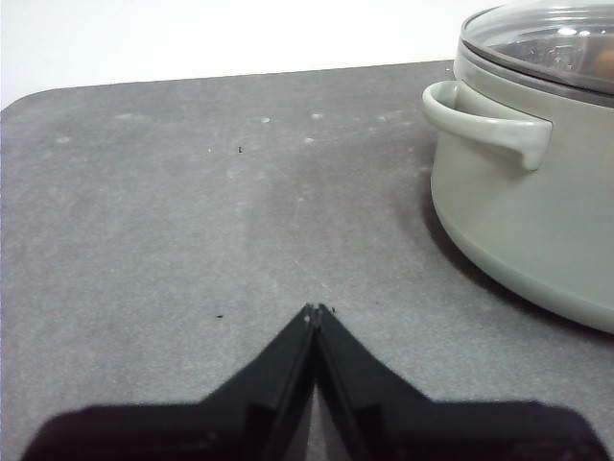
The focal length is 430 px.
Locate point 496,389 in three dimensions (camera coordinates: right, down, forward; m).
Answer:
(0.094, 0.081, 0.225)

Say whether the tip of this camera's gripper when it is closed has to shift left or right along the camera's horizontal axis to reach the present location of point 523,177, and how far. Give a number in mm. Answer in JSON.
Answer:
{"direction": "right", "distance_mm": 105}

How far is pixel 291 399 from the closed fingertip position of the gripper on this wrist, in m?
0.049

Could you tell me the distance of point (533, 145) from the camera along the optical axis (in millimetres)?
202

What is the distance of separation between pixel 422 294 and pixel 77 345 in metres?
0.214

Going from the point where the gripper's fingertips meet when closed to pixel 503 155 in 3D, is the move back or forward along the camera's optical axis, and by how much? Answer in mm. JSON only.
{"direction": "forward", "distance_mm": 90}

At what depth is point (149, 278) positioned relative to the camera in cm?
30.7

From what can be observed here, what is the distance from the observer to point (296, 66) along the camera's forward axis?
69.9 cm

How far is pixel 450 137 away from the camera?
27.1 cm

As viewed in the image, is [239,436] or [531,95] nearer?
[239,436]

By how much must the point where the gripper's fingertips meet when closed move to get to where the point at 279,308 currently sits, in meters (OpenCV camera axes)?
(-0.022, 0.023, 0.145)

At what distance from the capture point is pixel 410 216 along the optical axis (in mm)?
355

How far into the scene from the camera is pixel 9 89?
67.3 cm

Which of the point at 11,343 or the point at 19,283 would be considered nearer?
the point at 11,343

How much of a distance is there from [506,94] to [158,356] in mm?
233

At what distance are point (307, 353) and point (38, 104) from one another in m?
0.688

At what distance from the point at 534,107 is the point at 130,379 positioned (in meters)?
0.248

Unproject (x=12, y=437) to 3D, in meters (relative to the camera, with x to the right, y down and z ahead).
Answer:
(-0.149, 0.102, 0.214)

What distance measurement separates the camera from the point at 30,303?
11.44 inches

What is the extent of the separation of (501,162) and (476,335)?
0.328 feet

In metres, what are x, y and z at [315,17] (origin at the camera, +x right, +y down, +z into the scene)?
(0.001, -0.322, 0.661)

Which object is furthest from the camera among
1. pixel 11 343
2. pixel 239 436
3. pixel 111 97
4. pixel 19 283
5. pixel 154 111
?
pixel 111 97

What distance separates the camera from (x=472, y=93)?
238mm

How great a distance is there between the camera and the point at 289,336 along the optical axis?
10.6 centimetres

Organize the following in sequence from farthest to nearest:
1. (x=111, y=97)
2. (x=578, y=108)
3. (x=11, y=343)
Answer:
(x=111, y=97), (x=11, y=343), (x=578, y=108)

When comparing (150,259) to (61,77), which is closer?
(150,259)

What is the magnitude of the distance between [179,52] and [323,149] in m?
0.351
